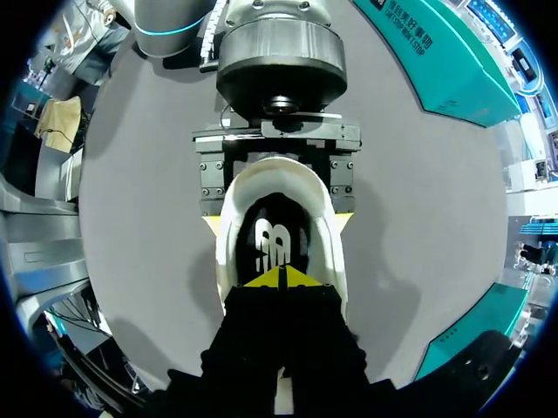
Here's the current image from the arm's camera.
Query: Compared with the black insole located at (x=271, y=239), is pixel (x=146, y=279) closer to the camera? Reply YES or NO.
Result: NO
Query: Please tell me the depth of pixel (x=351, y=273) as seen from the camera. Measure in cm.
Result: Pixel (x=351, y=273) sits about 18.6 centimeters away.
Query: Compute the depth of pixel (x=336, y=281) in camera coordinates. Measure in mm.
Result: Close to 99 millimeters.
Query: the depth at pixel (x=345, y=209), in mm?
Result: Approximately 145 millimeters.
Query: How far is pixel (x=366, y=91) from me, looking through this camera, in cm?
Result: I'd say 20.1 centimeters.
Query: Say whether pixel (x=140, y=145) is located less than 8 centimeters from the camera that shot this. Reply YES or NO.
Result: NO
